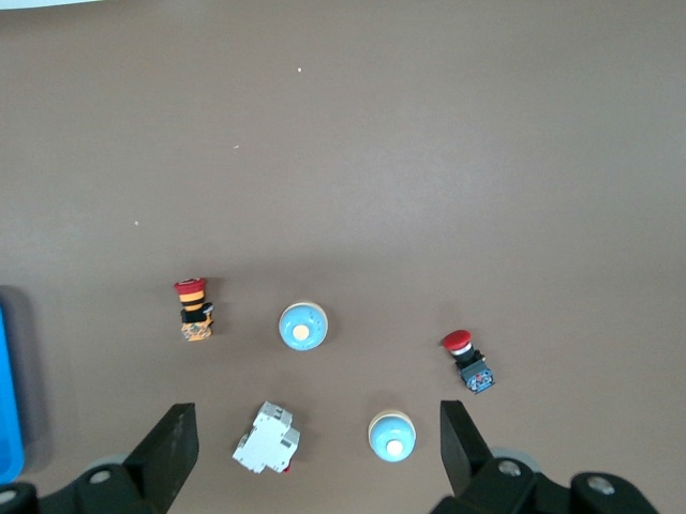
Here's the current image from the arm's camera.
### How far do you reckon the white block-shaped breaker at pixel (266, 439) is from pixel (146, 367) in millimeters? Just the number.
192

### Could you tell me how far apart pixel (308, 130) and pixel (33, 369) really are in millimeters? Just the number.
497

### How far back from the lens is the white block-shaped breaker at pixel (266, 439) in millimeters? Just the number.
538

